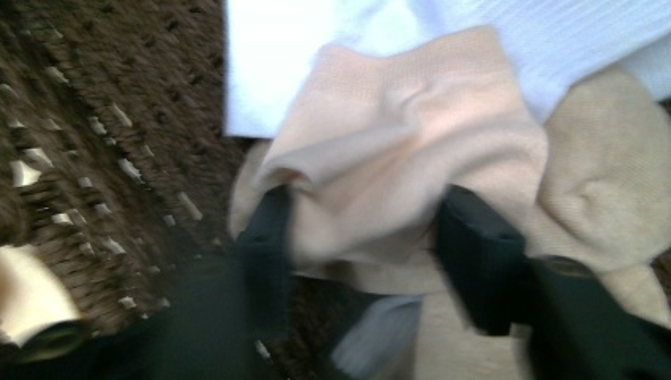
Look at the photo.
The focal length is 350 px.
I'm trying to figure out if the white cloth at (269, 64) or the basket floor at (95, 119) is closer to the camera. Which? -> The white cloth.
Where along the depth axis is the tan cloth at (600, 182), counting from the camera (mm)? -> Around 105 mm.
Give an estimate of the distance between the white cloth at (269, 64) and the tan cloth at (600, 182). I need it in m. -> Around 0.121 m.
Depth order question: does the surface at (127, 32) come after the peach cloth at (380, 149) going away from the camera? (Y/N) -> Y.
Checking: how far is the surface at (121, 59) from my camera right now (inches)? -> Around 6.0 in.
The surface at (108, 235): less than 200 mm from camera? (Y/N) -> Y.
